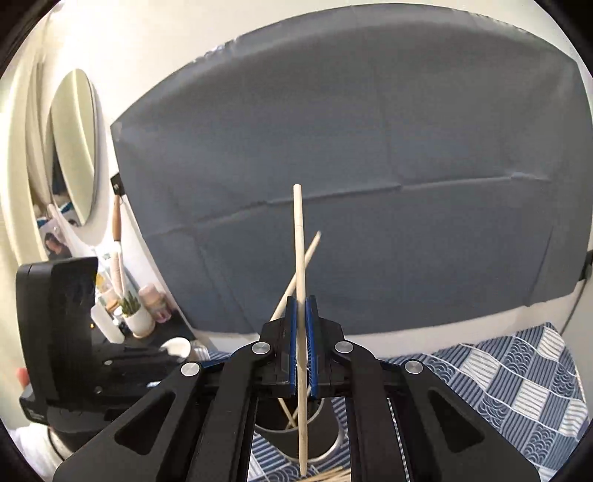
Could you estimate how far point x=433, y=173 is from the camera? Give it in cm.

27.9 cm.

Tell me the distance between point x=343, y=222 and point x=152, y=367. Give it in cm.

31.4 cm.

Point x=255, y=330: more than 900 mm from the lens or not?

No.

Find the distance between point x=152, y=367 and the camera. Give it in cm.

12.8 cm.

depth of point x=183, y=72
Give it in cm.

29.0 cm.

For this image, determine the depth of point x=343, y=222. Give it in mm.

350 mm.

